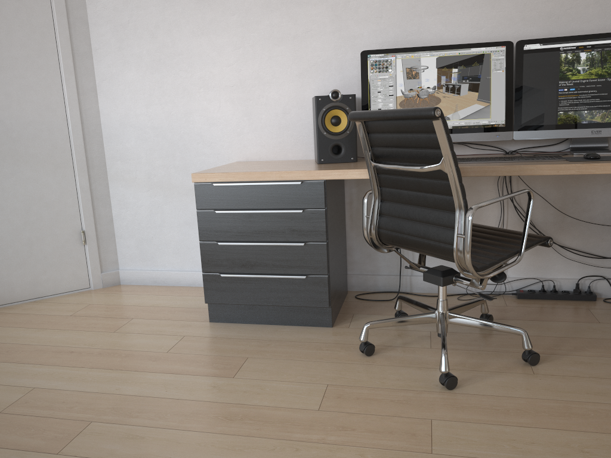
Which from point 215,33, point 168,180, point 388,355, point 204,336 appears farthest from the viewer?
point 168,180

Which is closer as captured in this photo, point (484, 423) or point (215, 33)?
point (484, 423)

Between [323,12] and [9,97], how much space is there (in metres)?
1.76

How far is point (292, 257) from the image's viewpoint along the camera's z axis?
2424 millimetres

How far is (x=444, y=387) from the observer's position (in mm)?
1915

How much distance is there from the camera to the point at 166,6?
2910 mm

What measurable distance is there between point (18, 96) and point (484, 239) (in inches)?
99.9

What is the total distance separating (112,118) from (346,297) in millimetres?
1726

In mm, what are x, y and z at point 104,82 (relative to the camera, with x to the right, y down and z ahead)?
(-1172, -855, 3088)

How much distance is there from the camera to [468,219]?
1768mm

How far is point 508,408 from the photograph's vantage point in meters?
1.76

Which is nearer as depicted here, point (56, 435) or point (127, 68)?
point (56, 435)

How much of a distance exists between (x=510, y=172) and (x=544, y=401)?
2.90 feet

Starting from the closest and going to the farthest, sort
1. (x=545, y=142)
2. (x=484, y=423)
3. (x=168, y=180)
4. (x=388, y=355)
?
(x=484, y=423) → (x=388, y=355) → (x=545, y=142) → (x=168, y=180)

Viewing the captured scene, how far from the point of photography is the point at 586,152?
2427 mm

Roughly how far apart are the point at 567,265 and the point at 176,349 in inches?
78.5

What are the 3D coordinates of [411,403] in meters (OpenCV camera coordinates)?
(0.36, 0.60, 1.82)

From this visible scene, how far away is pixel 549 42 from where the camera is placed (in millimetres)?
2439

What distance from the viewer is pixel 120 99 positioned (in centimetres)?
309

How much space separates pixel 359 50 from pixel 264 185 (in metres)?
0.93

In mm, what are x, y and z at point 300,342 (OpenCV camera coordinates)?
(-23, 504, 2359)

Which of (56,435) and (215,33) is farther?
(215,33)

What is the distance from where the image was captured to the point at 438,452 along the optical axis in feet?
5.09
